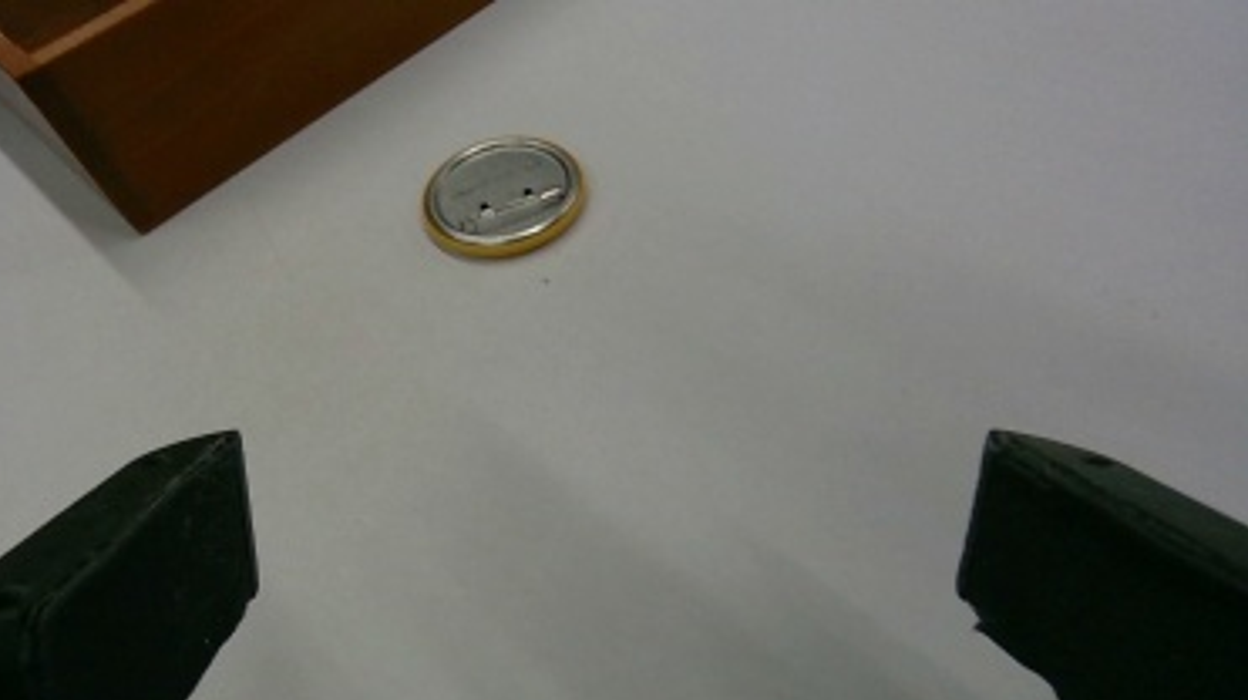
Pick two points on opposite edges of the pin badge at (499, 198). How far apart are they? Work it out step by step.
Physical span: about 4.2 cm
Edges: (425, 198), (583, 198)
Apparent span = 583 - 425 = 158 px
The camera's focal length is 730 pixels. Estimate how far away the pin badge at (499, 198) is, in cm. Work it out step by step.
Distance from the camera = focal length * physical span / apparent span = 730 * 4.2 / 158 = 19.4 cm
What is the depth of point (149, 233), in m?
0.210
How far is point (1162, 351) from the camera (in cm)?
14.4
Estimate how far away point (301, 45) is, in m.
0.212
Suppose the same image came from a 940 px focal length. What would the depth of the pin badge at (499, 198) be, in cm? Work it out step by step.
Distance from the camera = focal length * physical span / apparent span = 940 * 4.2 / 158 = 25.0 cm
